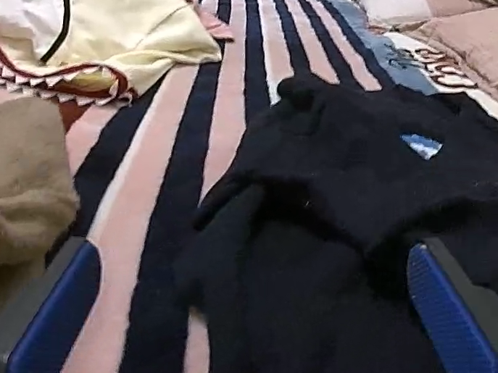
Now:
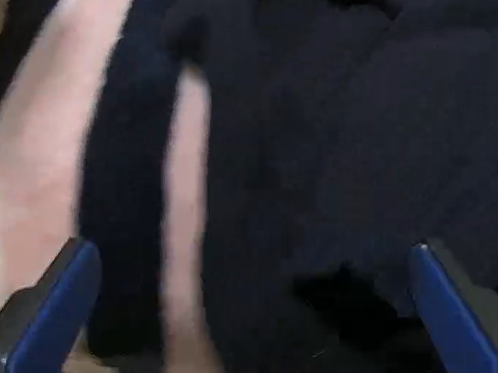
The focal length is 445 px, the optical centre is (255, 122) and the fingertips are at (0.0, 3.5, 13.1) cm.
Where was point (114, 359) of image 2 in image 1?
out of view
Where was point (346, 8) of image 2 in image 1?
[324, 242]
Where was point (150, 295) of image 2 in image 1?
out of view
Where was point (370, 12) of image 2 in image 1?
[344, 250]
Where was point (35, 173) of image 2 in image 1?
out of view
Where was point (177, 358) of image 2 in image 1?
out of view
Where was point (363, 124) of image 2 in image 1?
[332, 354]
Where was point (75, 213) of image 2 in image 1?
out of view
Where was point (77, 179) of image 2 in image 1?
out of view
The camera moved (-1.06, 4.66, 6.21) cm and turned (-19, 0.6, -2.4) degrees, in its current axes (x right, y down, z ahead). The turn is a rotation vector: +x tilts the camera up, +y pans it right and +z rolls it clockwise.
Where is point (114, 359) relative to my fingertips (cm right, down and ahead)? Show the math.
Same point in image 1: out of view, so can't triangulate
Estimated depth ≈ 14.1 cm
Right of the camera ≈ -5.2 cm
Down from the camera ≈ 8.7 cm
Offset = (right, down, depth) - fingertips = (-5.2, 8.7, 14.1) - (0.0, 3.5, 13.1) = (-5.2, 5.2, 1.0) cm
Is that point where the fingertips would close? no
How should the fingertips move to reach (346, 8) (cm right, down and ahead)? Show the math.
Same point in image 1: (324, 242)
Lens distortion: too large to triangulate
Estimated depth ≈ 22.8 cm
Right of the camera ≈ 4.9 cm
Down from the camera ≈ -6.1 cm
Offset = (right, down, depth) - fingertips = (4.9, -6.1, 22.8) - (0.0, 3.5, 13.1) = (4.9, -9.6, 9.7) cm
Is that point where the fingertips would close? no
